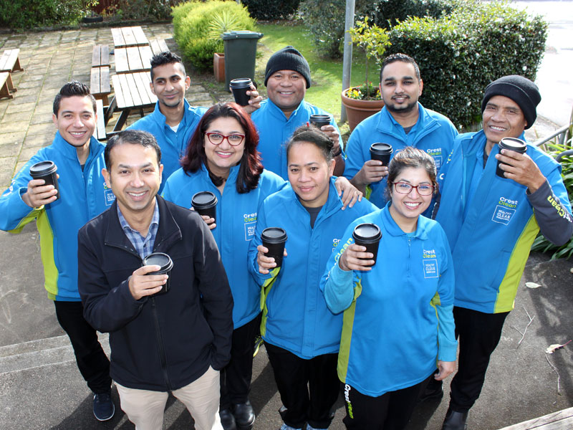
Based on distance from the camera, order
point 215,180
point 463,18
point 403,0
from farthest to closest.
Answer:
point 403,0 → point 463,18 → point 215,180

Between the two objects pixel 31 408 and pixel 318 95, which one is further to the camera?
pixel 318 95

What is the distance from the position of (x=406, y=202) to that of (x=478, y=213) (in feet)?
2.45

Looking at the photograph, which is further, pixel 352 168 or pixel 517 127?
pixel 352 168

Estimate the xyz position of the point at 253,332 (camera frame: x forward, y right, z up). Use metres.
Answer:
(3.41, -0.24, -0.86)

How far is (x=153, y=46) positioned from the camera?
11.0 m

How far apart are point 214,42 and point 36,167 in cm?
947

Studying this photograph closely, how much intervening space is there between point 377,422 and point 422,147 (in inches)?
80.8

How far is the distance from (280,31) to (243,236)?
1529 centimetres

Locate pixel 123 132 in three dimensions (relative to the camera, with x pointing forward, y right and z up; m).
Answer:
(2.64, -0.92, 0.46)

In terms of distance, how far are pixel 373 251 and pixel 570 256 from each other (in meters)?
4.23

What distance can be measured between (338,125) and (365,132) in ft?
17.9

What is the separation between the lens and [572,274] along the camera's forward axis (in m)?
5.20

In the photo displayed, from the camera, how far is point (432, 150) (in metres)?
3.67

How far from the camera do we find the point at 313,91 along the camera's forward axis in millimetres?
10867

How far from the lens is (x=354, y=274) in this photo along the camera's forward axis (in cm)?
261

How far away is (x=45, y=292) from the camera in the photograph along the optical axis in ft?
17.0

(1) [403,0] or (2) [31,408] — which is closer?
(2) [31,408]

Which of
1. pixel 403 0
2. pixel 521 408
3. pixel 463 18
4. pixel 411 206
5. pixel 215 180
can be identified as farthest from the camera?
pixel 403 0

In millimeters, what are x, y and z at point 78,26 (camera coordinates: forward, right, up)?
(17359, -7750, 7003)

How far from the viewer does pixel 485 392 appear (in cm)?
382

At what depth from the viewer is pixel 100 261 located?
245 centimetres

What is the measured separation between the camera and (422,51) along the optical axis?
7543mm
